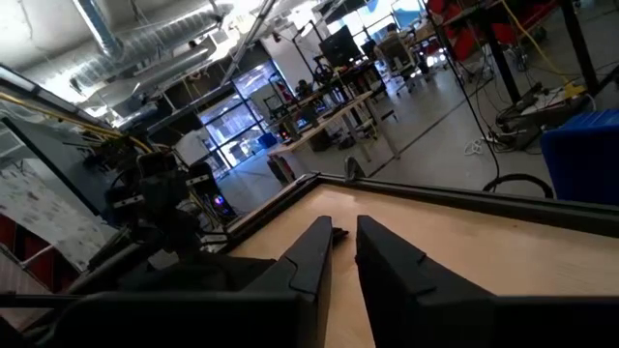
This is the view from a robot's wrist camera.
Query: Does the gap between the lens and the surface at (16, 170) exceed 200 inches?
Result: No
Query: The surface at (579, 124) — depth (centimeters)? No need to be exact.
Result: 111 centimeters
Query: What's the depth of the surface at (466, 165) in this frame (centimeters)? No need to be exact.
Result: 230 centimeters
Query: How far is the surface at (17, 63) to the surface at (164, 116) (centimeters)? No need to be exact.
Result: 175 centimeters
